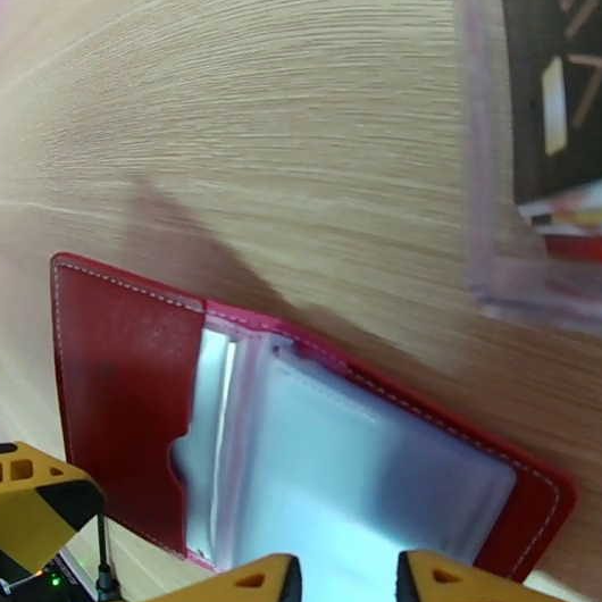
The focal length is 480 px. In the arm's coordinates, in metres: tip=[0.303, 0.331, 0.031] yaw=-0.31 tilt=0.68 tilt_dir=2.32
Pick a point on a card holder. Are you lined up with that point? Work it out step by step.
Card holder: at (158, 364)
Spot straight below the gripper: (396, 533)
Error right in the image ≈ -0.071 m
Error up in the image ≈ 0.034 m
Image right, in the arm's axes = (cos(yaw), sin(yaw)) = (cos(-0.31), sin(-0.31)) = (0.952, -0.305)
Image up, in the arm's axes = (-sin(yaw), cos(yaw)) = (0.305, 0.952)
Move = error right × image right + error up × image up = -0.071 × (0.952, -0.305) + 0.034 × (0.305, 0.952) = (-0.057, 0.054) m
Goal = tip + move = (0.303, 0.331) + (-0.057, 0.054) = (0.246, 0.385) m
Distance to move = √((-0.057)² + 0.054²) = 0.079 m
Lined up (within 0.02 m)? 0.079 ≥ 0.02, so no
